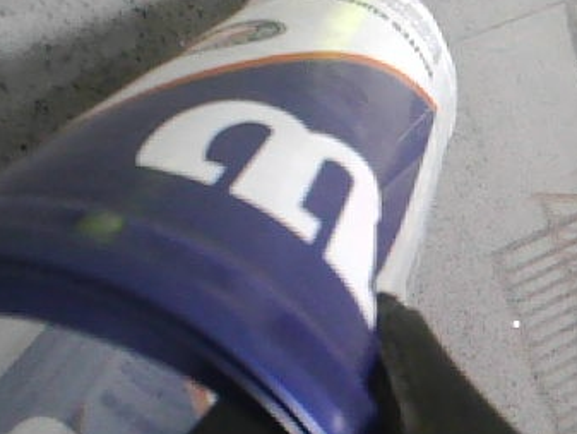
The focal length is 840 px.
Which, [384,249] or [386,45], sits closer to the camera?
[384,249]

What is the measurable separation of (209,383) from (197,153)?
0.126ft

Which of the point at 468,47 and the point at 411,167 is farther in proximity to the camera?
the point at 468,47

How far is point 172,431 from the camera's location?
15.1cm

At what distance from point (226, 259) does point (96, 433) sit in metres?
0.071

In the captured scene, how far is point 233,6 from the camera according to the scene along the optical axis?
0.287 metres

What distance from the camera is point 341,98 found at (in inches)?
6.04

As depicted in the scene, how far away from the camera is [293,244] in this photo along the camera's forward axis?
0.109 m

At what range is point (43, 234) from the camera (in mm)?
92

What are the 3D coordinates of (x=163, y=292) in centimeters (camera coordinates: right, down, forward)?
(-1.3, 0.8, 9.0)

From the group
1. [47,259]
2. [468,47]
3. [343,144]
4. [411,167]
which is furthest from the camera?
[468,47]

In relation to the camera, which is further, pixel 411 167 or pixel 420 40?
pixel 420 40

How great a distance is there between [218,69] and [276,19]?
0.044m

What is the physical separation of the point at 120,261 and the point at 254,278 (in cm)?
1.6

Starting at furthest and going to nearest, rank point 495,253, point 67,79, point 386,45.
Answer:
1. point 495,253
2. point 67,79
3. point 386,45

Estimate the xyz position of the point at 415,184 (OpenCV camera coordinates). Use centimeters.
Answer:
(2.5, -0.6, 16.3)

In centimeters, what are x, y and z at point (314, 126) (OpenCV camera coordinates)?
(0.4, -1.5, 13.8)

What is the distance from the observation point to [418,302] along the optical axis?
34.9cm

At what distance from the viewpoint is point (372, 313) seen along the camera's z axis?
116mm

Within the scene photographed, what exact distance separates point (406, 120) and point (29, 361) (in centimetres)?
8.6

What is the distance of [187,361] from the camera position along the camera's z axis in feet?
0.292

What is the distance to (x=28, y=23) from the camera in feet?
0.689
